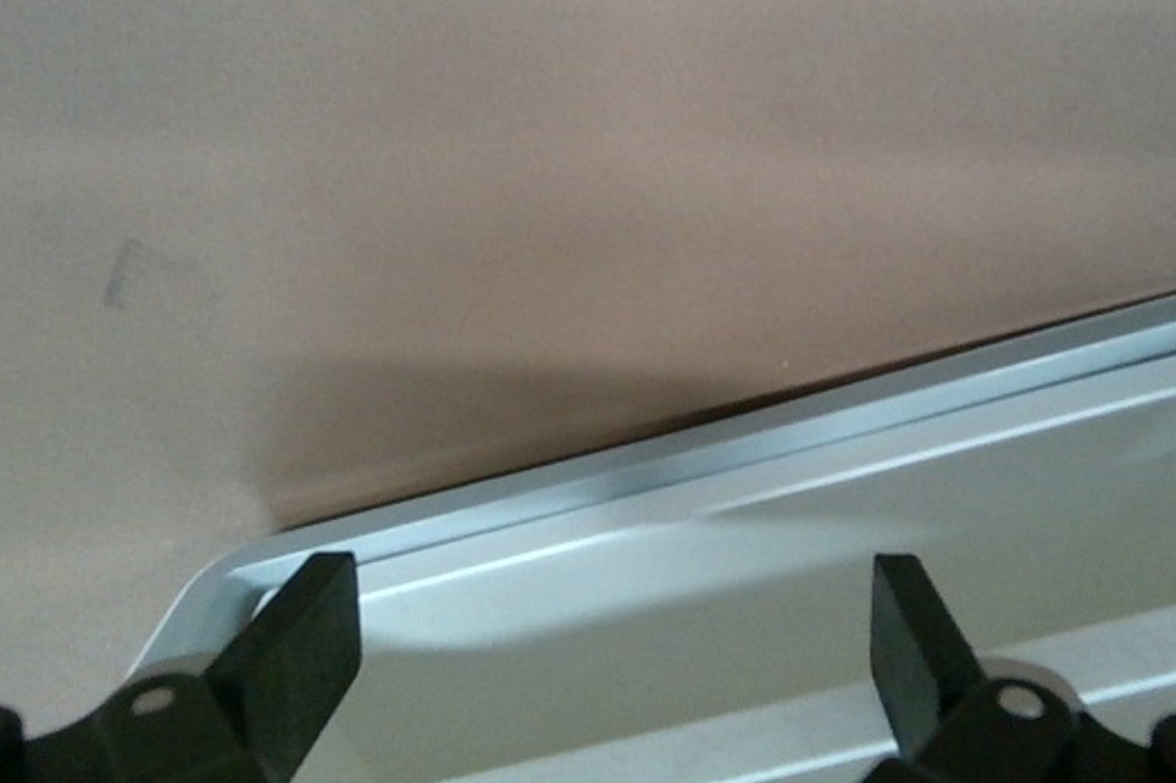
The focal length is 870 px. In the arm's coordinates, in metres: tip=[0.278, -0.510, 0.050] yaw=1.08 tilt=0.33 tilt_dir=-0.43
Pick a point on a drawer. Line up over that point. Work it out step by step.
Drawer: at (731, 455)
Where the gripper would land: (622, 451)
Offset right in the image ~ 0.026 m
Offset up in the image ~ -0.001 m
Image right, in the arm's axes = (cos(yaw), sin(yaw)) = (cos(1.08), sin(1.08)) = (0.471, 0.882)
Image up, in the arm's axes = (-sin(yaw), cos(yaw)) = (-0.882, 0.471)
Move = offset right * image right + offset up * image up = 0.026 * (0.471, 0.882) + (-0.001) * (-0.882, 0.471) = (0.013, 0.022) m
Goal = tip + move = (0.278, -0.510) + (0.013, 0.022) = (0.291, -0.488) m
Distance to move = sqrt(0.013**2 + 0.022**2) = 0.026 m
Lined up to begin with (within 0.02 m)? 0.026 >= 0.02, so no
